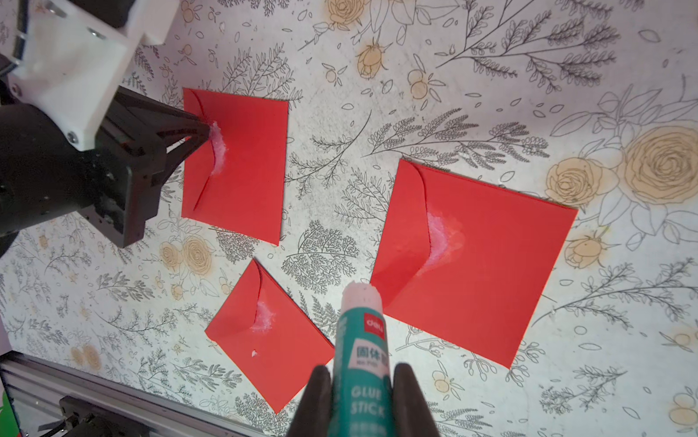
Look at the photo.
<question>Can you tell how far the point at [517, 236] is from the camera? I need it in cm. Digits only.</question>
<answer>18.1</answer>
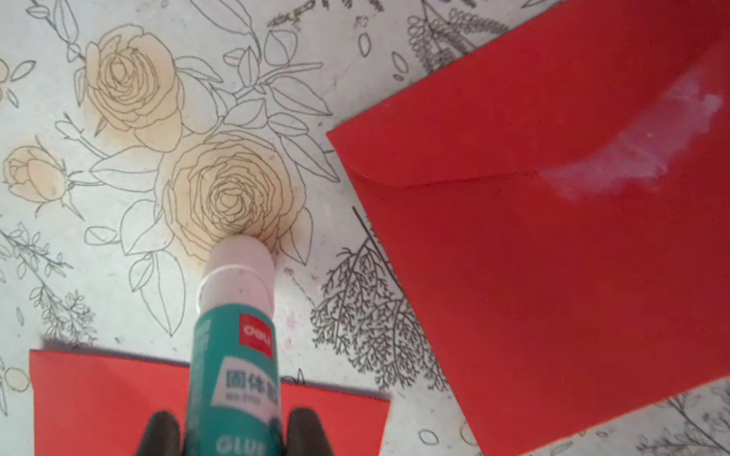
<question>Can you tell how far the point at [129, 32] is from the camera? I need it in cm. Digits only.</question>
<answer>11.3</answer>
